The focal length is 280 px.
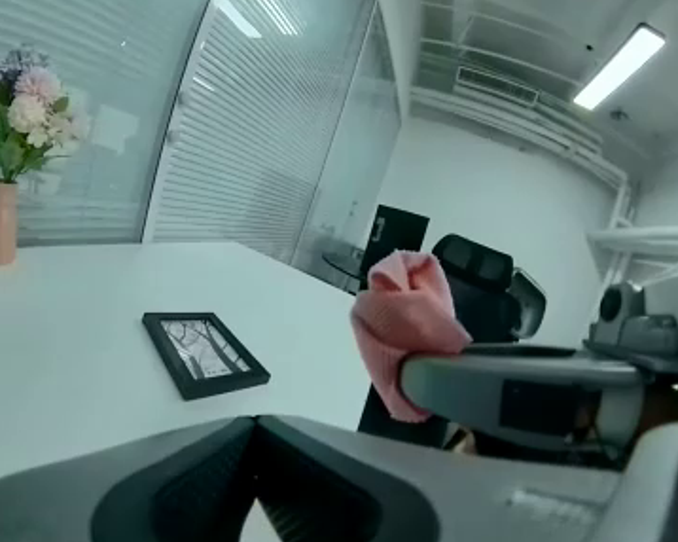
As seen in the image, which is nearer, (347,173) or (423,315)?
(423,315)

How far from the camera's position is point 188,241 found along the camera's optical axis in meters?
0.72

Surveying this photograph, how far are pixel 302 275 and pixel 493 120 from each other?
3187mm

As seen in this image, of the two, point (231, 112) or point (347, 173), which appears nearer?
point (231, 112)

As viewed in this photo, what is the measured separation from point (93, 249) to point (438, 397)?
0.58 meters

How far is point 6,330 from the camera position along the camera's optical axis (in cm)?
15.8

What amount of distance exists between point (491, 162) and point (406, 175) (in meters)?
0.98

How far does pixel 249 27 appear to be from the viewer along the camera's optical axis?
0.59 m

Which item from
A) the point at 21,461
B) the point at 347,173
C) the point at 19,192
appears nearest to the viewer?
the point at 21,461

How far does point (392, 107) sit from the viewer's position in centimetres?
235.3

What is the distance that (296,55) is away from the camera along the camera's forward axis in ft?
2.74

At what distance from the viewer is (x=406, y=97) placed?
8.787 feet

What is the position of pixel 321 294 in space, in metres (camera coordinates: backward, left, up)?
(-0.753, 0.045, -0.062)

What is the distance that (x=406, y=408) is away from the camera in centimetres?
14.4

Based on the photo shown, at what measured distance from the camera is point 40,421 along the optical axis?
0.12 metres

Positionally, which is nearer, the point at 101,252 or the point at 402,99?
the point at 101,252

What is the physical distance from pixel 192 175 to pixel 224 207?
0.615 feet

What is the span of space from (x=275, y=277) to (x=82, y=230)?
47.5cm

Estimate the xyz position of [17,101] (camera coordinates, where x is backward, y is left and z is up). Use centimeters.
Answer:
(-14.9, 32.1, 19.1)

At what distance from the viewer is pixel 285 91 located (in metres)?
0.86

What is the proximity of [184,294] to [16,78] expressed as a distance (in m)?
0.40

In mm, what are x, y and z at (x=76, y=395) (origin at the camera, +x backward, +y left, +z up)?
(-163, 213, -112)

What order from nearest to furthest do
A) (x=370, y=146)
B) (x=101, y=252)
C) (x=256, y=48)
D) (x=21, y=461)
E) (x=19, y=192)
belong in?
(x=21, y=461)
(x=19, y=192)
(x=101, y=252)
(x=256, y=48)
(x=370, y=146)
